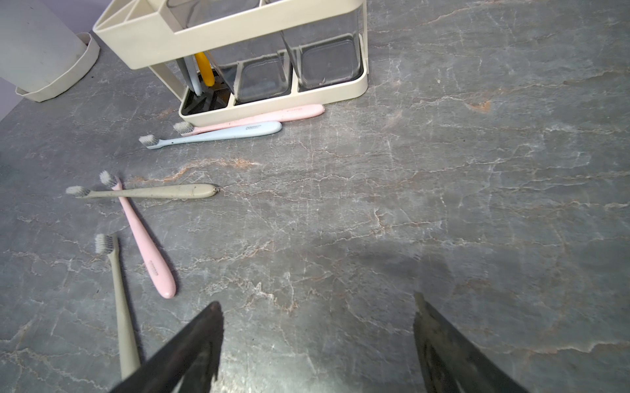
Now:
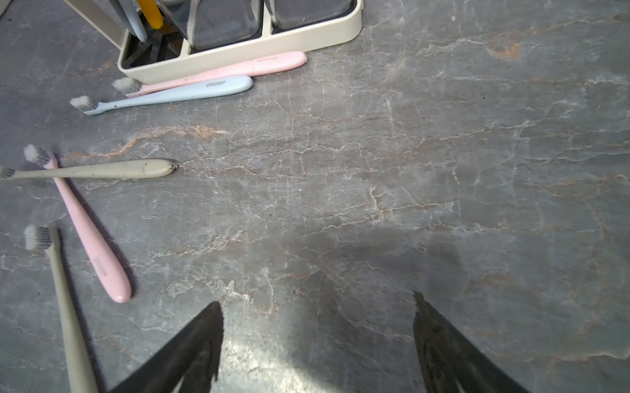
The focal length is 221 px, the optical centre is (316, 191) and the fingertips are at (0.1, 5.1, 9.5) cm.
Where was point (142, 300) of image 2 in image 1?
[183, 297]
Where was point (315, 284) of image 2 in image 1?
[328, 286]
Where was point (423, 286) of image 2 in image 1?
[418, 288]
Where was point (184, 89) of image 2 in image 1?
[228, 131]
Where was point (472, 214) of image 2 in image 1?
[457, 231]
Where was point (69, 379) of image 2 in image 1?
[120, 364]
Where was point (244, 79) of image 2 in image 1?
[275, 124]
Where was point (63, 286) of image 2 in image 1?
[120, 285]
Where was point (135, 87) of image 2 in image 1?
[190, 129]
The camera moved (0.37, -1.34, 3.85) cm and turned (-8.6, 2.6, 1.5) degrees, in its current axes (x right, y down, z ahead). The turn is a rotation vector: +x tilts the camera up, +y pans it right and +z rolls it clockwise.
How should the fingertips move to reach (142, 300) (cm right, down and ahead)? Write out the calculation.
Same point in image 1: (183, 297)
Lens distortion: small
With the camera's turn undone = (183, 297) rotated by (8.6, -2.6, -1.5) degrees = (180, 264)
Disparity in x = 180 − 142 = 38 px
Pixels from centre = 180 − 316 = -136 px
Depth = (focal length × move right − pixels from centre × move ahead) ÷ disparity = (221 × 0.37 − (-136) × 3.85) ÷ 38 = (81.77 − (-523.6)) ÷ 38 = 605.37 ÷ 38 = 15.9 cm
Right of the camera ≈ -12.6 cm
Down from the camera ≈ 7.4 cm
Offset = (right, down, depth) − fingertips = (-12.6, 7.4, 15.9) − (0.1, 5.1, 9.5) = (-12.7, 2.3, 6.4) cm
Between the fingers? no
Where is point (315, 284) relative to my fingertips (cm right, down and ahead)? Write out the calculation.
Same point in image 1: (328, 286)
Lens distortion: small
With the camera's turn undone = (328, 286) rotated by (8.6, -2.6, -1.5) degrees = (320, 249)
Disparity in y = 249 − 284 = -35 px
Pixels from centre = 249 − 191 = 58 px
Depth = (focal length × move down − pixels from centre × move ahead) ÷ disparity = (221 × (-1.34) − 58 × 3.85) ÷ (-35) = (-296.14 − 223.3) ÷ (-35) = -519.44 ÷ (-35) = 14.8 cm
Right of the camera ≈ -0.1 cm
Down from the camera ≈ 5.8 cm
Offset = (right, down, depth) − fingertips = (-0.1, 5.8, 14.8) − (0.1, 5.1, 9.5) = (-0.2, 0.7, 5.3) cm
Between the fingers? no
